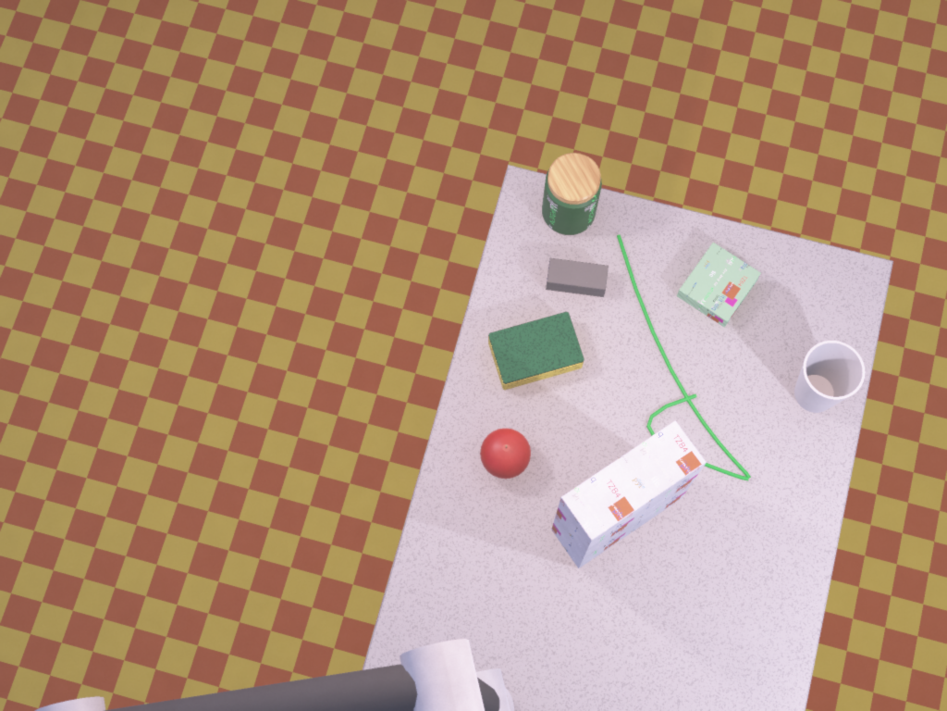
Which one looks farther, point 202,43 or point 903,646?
point 202,43

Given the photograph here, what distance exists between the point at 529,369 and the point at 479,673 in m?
0.427

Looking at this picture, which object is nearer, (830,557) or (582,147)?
(830,557)

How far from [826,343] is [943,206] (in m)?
1.042

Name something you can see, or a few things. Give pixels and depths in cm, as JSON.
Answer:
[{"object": "cup", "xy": [829, 376], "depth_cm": 192.8}]

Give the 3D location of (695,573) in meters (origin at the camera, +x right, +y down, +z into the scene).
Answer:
(0.287, 0.281, 1.862)

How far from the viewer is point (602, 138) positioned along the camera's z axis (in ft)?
9.154

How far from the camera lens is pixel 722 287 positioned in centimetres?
195.3

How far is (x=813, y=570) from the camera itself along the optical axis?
73.39 inches

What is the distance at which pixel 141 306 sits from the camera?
2.681 m

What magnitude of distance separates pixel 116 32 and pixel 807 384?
5.466 feet

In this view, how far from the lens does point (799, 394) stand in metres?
1.902

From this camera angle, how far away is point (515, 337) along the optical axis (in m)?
1.921

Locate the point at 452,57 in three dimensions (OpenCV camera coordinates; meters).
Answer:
(-0.041, -0.585, 2.841)

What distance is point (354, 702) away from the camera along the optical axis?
1.309 metres

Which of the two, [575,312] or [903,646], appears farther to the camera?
[903,646]

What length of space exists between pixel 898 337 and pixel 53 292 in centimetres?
157.1

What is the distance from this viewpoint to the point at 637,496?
168.5 centimetres
